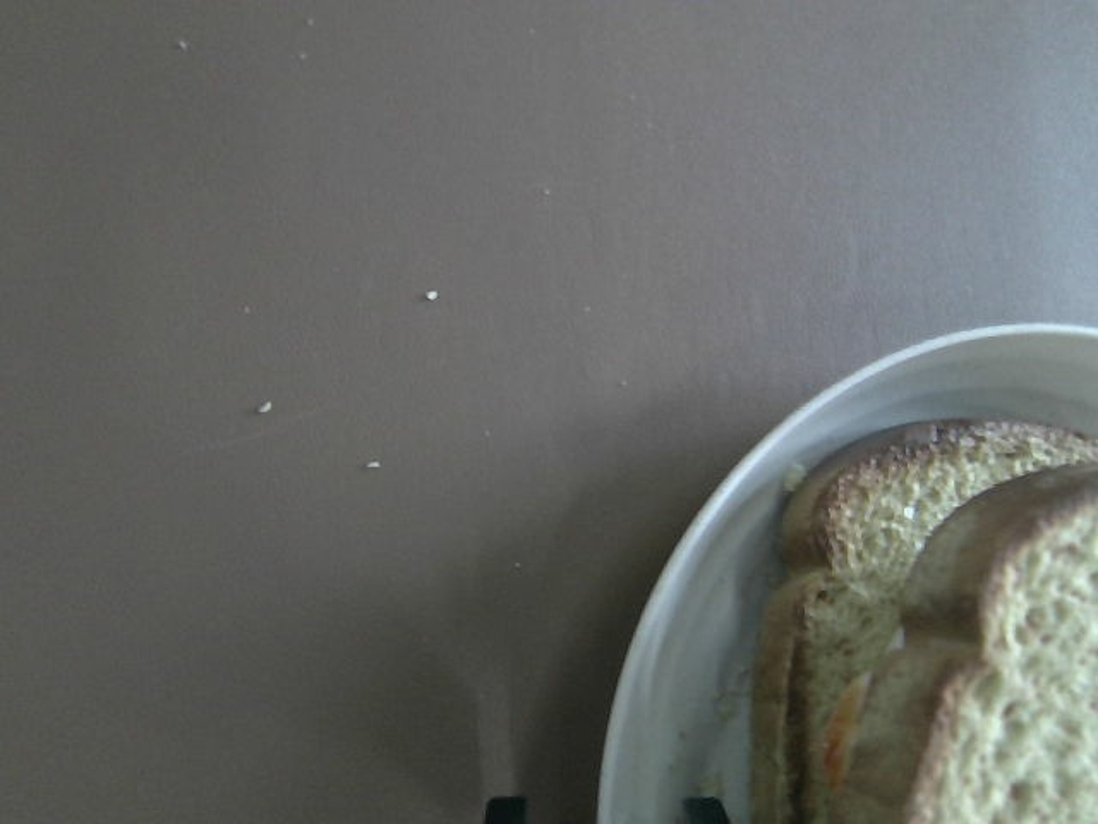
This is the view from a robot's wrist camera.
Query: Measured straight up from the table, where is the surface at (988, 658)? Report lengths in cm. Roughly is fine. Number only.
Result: 6
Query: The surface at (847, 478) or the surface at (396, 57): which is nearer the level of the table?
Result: surface at (396, 57)
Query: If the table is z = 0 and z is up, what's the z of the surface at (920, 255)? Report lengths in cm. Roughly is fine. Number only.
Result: 0
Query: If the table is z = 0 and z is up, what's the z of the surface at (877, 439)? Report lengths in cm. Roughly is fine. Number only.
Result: 2
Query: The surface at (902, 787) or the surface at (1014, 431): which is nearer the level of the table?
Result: surface at (1014, 431)
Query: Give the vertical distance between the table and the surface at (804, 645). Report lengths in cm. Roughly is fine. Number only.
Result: 2
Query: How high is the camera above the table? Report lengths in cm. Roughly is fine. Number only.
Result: 17
